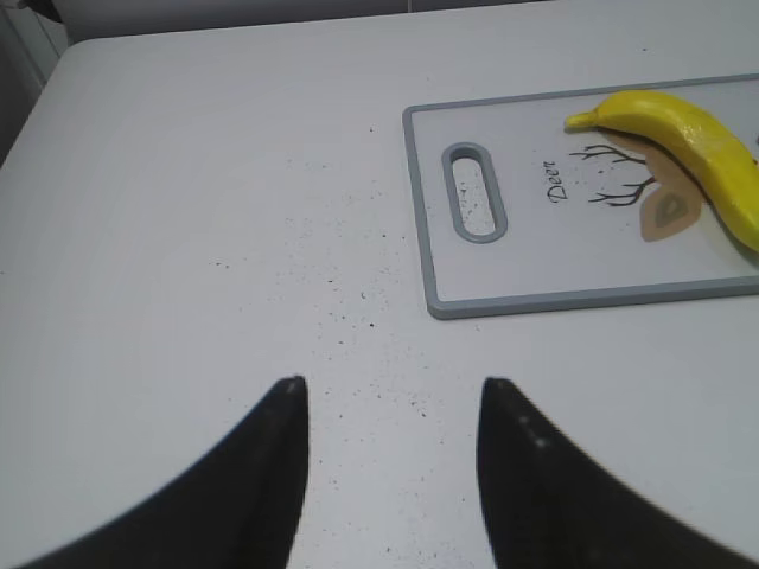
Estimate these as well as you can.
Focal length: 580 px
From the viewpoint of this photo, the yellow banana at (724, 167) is 417 millimeters away.
